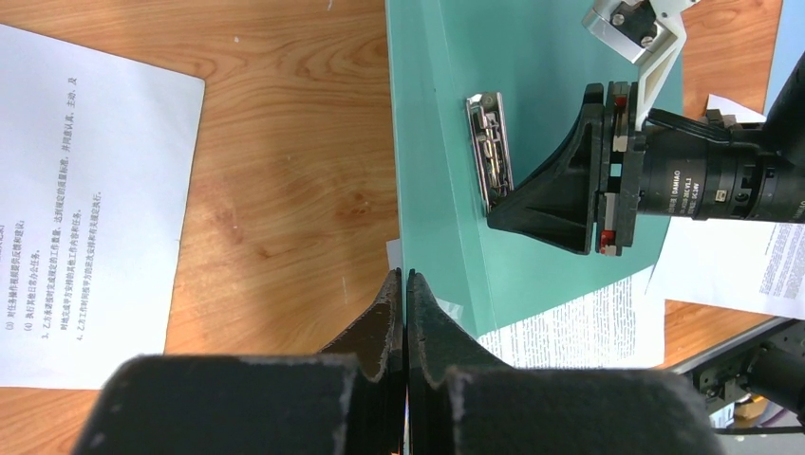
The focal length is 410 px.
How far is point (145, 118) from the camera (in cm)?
24.6
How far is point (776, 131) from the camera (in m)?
0.20
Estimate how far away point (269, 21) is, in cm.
25.7
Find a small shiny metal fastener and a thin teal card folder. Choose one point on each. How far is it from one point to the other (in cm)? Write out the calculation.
Small shiny metal fastener: pixel (484, 103), depth ~ 31.3 cm
Thin teal card folder: pixel (513, 47), depth ~ 31.5 cm
Gap in the image plane ~ 5.0 cm
Depth gap = 31.5 - 31.3 = 0.2 cm
Straight-line distance = sqrt(gap in the image plane**2 + depth gap**2) = sqrt(5.0**2 + 0.2**2) = 5.0 cm
